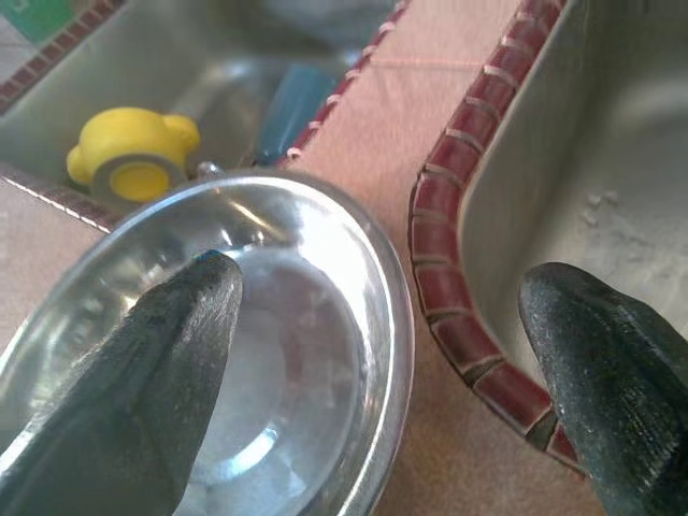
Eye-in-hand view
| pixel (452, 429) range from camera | 12 cm |
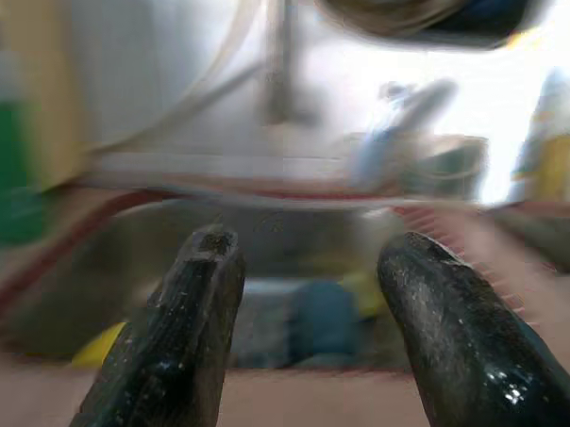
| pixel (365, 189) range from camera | 54 cm |
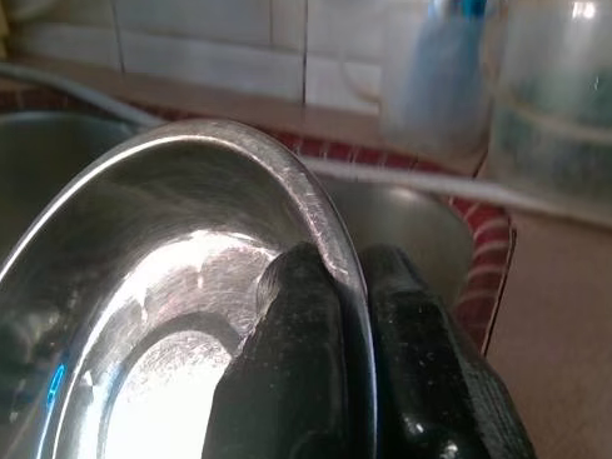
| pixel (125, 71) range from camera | 47 cm |
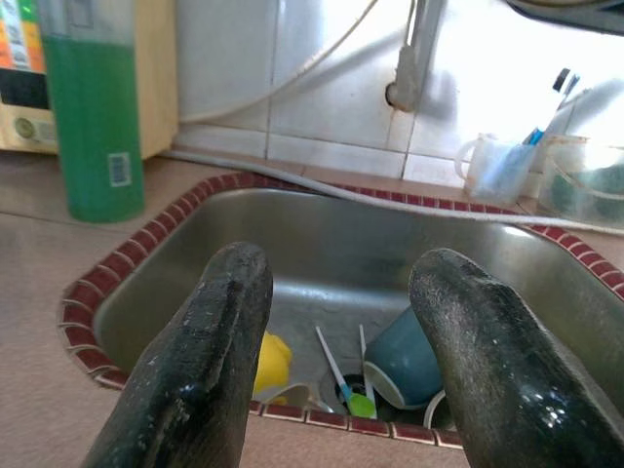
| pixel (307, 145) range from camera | 53 cm |
